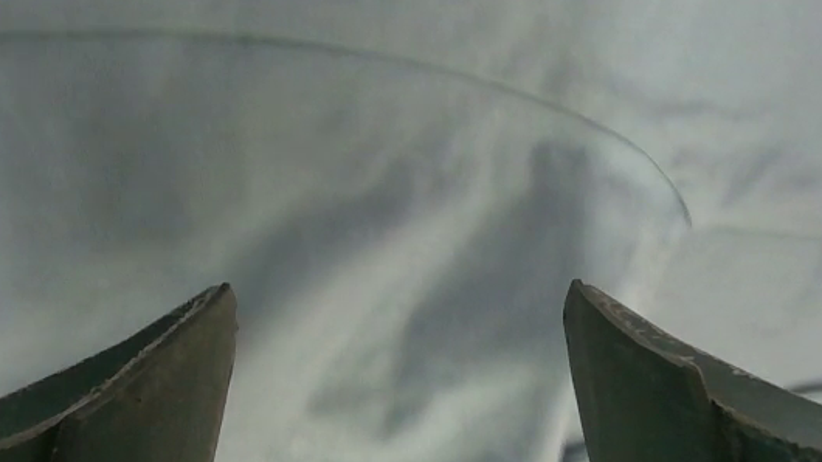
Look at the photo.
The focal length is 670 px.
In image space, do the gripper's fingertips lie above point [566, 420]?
yes
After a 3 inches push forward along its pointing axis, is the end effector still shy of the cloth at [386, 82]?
no
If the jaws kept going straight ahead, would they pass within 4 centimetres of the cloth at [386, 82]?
yes
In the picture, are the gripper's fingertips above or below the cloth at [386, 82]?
below
